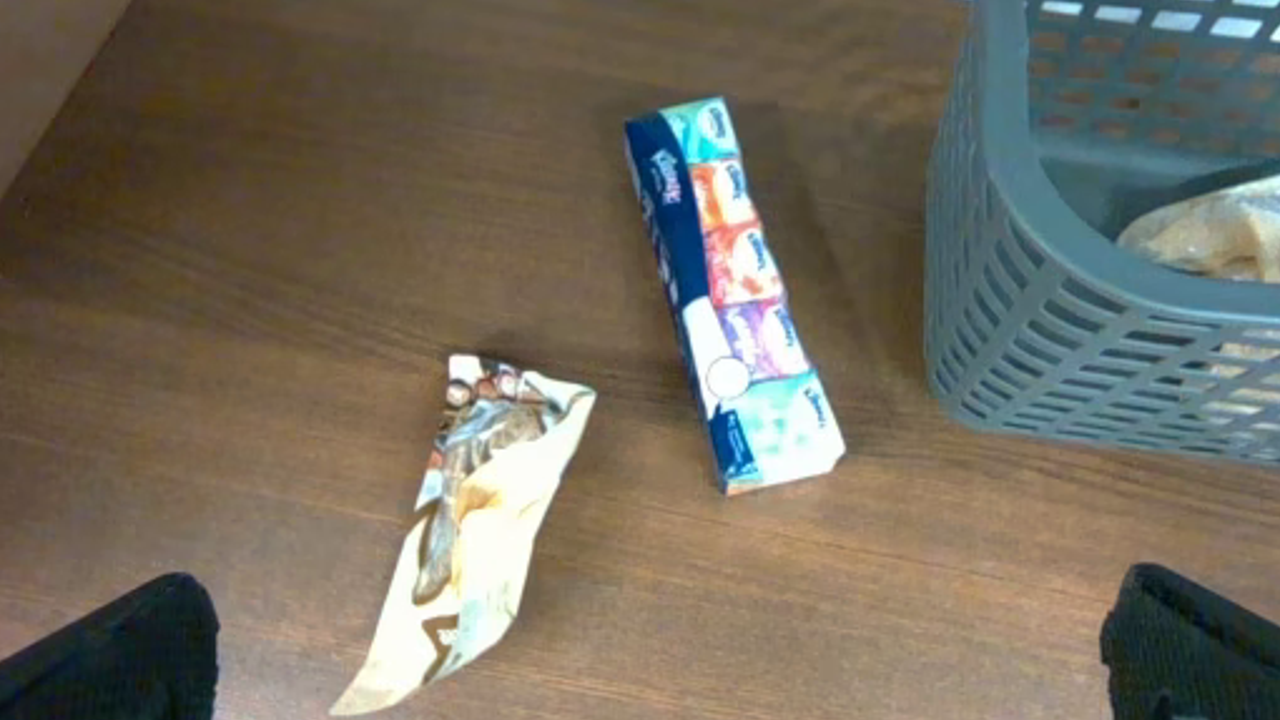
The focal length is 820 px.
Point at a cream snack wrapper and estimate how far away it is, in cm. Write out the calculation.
Position in the image: (515, 415)
Edge pixels: (417, 689), (524, 373)
Span in the image = √((524 − 417)² + (689 − 373)²) = 334 px
Actual span ≈ 18.2 cm
Distance = focal length × actual span ÷ span in the image = 820 × 18.2 ÷ 334 = 44.7 cm
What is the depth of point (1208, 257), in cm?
48.2
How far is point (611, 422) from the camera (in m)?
0.54
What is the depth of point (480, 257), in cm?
58.7
